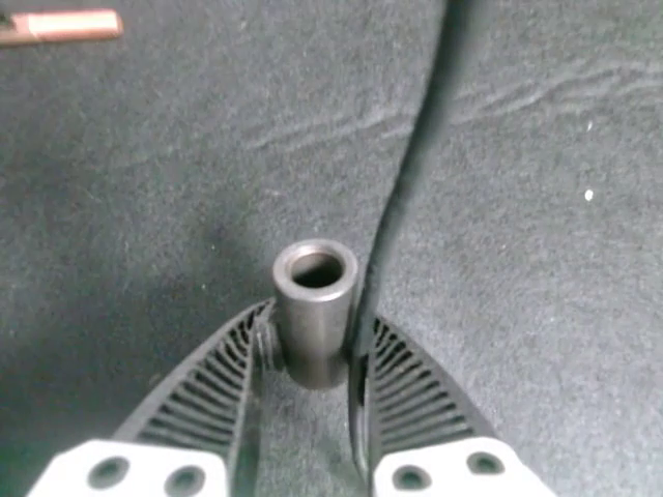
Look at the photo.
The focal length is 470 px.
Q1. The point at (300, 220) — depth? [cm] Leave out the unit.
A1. 17.8

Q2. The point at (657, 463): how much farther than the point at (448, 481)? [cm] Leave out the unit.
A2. 8.7

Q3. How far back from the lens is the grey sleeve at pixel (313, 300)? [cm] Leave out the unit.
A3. 9.7

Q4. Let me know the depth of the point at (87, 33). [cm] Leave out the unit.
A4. 19.1

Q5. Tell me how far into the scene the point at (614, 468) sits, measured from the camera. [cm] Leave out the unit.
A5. 16.1

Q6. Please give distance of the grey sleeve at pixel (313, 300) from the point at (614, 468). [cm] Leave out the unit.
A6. 13.6

